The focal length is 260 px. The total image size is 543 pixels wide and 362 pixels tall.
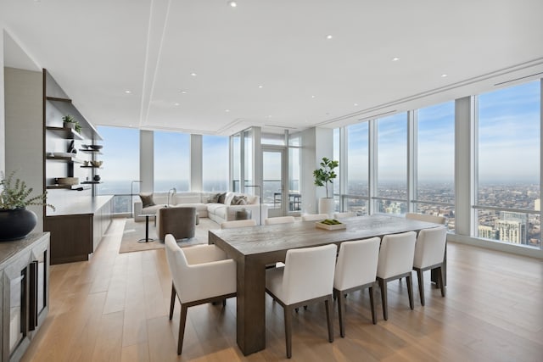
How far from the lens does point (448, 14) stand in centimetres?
251

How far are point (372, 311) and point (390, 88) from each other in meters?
3.88

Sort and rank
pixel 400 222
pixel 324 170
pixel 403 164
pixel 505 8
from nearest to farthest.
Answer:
pixel 505 8 → pixel 400 222 → pixel 403 164 → pixel 324 170

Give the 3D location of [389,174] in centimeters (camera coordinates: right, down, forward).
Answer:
(314, -18, 685)

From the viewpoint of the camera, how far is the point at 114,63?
3.55 metres

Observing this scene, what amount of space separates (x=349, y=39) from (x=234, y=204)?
4859mm

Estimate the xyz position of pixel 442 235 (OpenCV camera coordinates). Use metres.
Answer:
(1.87, 0.59, 2.80)

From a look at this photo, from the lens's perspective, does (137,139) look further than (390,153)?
Yes

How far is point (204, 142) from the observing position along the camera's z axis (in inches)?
372

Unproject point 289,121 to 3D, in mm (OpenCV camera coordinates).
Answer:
(534, -1738, 7500)

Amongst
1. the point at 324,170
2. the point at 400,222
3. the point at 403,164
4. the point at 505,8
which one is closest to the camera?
the point at 505,8

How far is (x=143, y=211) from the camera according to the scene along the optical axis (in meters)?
6.64

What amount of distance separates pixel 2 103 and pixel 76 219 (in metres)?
1.84

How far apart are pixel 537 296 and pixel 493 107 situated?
359 centimetres

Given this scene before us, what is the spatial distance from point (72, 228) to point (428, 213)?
6.90 m

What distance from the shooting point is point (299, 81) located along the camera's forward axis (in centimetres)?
435

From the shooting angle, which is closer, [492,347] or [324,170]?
[492,347]

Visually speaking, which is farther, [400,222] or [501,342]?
[400,222]

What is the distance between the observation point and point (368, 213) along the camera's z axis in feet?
24.3

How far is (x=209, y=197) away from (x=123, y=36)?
20.2 feet

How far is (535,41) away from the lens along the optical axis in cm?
300

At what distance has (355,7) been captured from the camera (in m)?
2.40

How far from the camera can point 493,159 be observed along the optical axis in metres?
4.84
